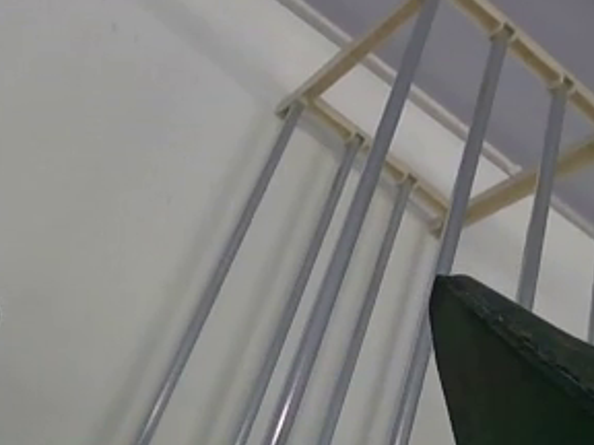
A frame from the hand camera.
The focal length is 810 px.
<question>how far away is the surface at <442, 93> from the camera in this shot
No need to be exact.</question>
<answer>31 inches.</answer>
<question>Depth estimate for the surface at <42, 192>, please. No need to be exact.</question>
<answer>20 inches.</answer>
<question>distance camera the surface at <582, 186>
No need to be exact.</question>
<answer>32 inches.</answer>
